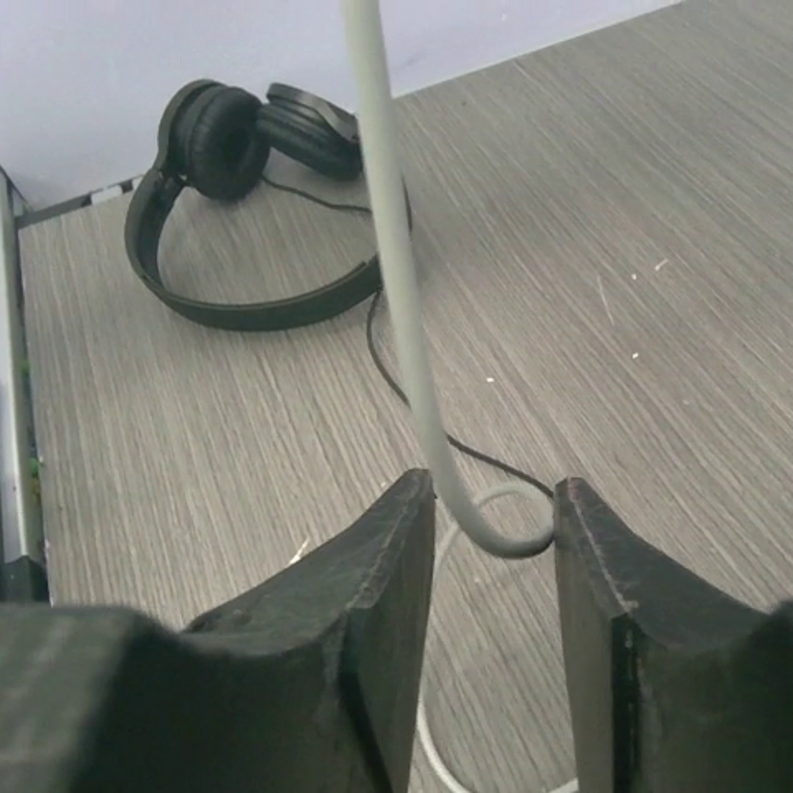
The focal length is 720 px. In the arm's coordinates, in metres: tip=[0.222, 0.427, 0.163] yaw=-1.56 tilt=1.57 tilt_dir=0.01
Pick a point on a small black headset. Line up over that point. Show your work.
Small black headset: at (223, 131)
Where the gripper would land: (525, 711)
Offset right in the image ≈ -0.169 m
Offset up in the image ≈ 0.313 m
Image right, in the arm's axes = (cos(yaw), sin(yaw)) = (cos(-1.56), sin(-1.56)) = (0.011, -1.000)
Image up, in the arm's axes = (-sin(yaw), cos(yaw)) = (1.000, 0.011)
Move = offset right × image right + offset up × image up = -0.169 × (0.011, -1.000) + 0.313 × (1.000, 0.011) = (0.311, 0.172) m
New position = tip + move = (0.222, 0.427) + (0.311, 0.172) = (0.533, 0.599) m
Distance to move = √(0.311² + 0.172²) = 0.355 m
Lined up before moving (within 0.02 m)? 0.355 ≥ 0.02, so no
